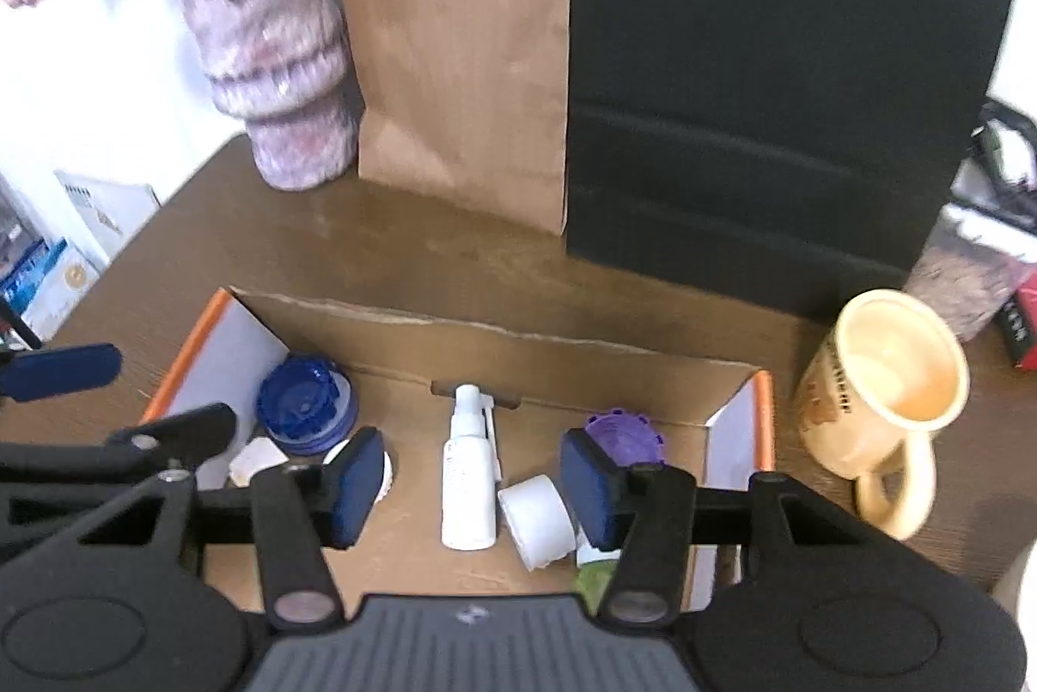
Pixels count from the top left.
Is the horizontal gap from the blue round lid to the left edge bigger than half the image width?
Answer:
No
If you cut the photo vertically between the purple cap at (622, 432) and the blue round lid, would the blue round lid be on the left-hand piece?
Answer:
Yes
